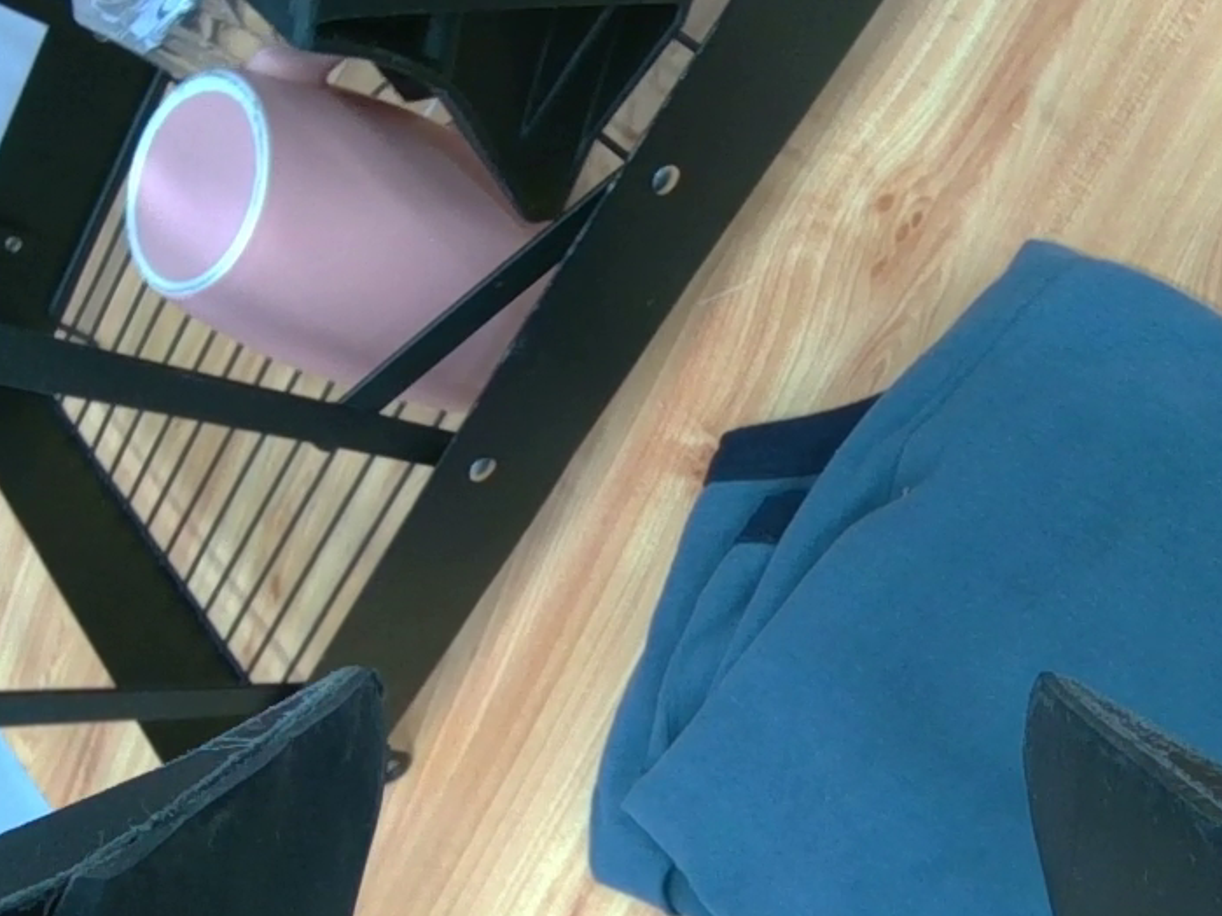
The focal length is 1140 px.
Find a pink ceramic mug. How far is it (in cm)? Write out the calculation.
Location: (324, 221)
Edge pixels: (151, 122), (453, 302)
Apparent span = sqrt((453 - 151)**2 + (302 - 122)**2) = 352 px
Physical span ~ 8.9 cm
Depth = focal length * physical span / apparent span = 1140 * 8.9 / 352 = 28.8 cm
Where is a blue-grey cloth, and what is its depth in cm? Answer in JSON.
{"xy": [1117, 506], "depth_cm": 24.9}
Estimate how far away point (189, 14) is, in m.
0.324
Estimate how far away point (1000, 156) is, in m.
0.308
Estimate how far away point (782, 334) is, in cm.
34.1
